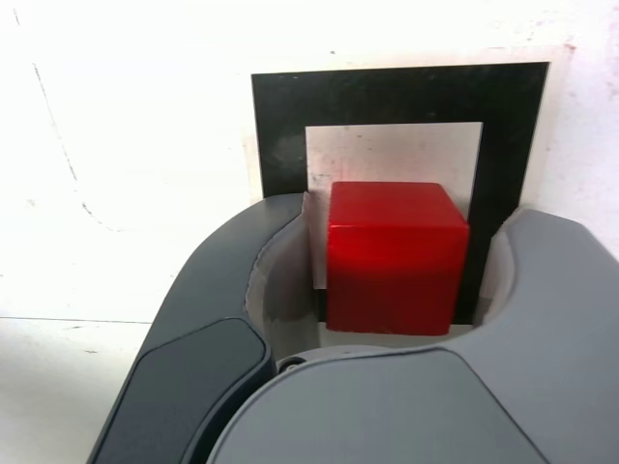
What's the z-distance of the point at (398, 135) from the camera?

roughly 13.3 cm

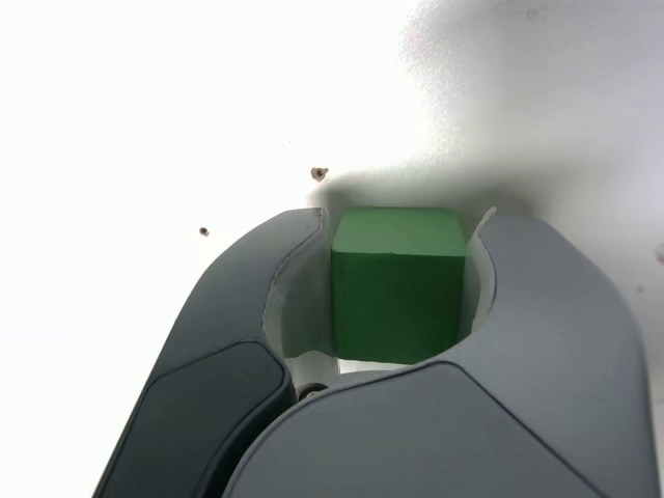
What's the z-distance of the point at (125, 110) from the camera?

roughly 15.4 cm

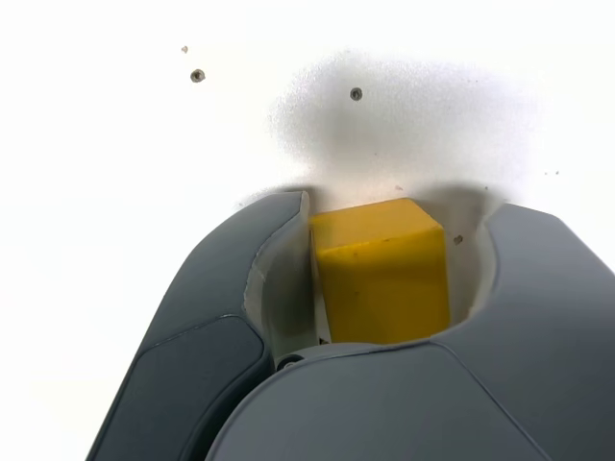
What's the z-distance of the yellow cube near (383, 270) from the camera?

roughly 11.2 cm

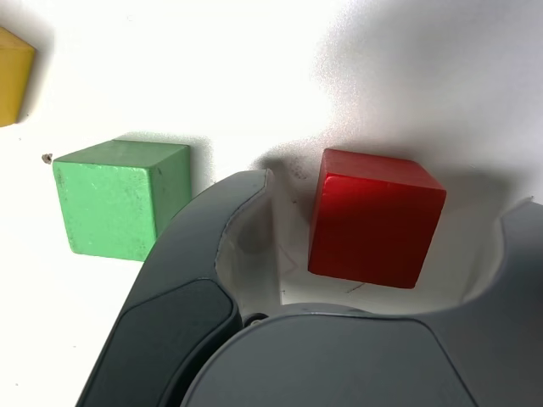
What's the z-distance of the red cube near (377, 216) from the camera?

roughly 11.1 cm

